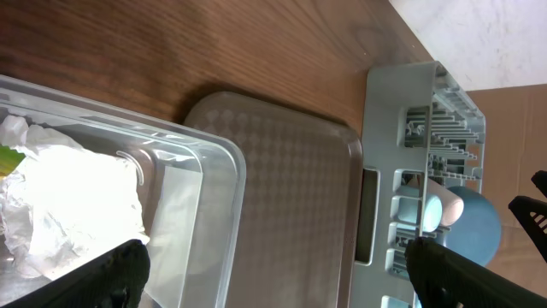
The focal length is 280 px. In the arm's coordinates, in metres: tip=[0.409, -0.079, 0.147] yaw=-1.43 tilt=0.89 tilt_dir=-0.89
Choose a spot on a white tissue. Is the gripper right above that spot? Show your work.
White tissue: pixel (71, 204)
Where the gripper would land: (129, 196)
Error right in the image ≈ -0.034 m
Error up in the image ≈ 0.001 m
Image right, in the arm's axes = (cos(yaw), sin(yaw)) = (cos(-1.43), sin(-1.43)) = (0.140, -0.990)
Image up, in the arm's axes = (-sin(yaw), cos(yaw)) = (0.990, 0.140)
Move = error right × image right + error up × image up = -0.034 × (0.140, -0.990) + 0.001 × (0.990, 0.140) = (-0.004, 0.034) m
Goal = tip + move = (0.409, -0.079) + (-0.004, 0.034) = (0.405, -0.045) m
Length of the move = √((-0.004)² + 0.034²) = 0.034 m
Lined up (within 0.02 m)? 0.034 ≥ 0.02, so no
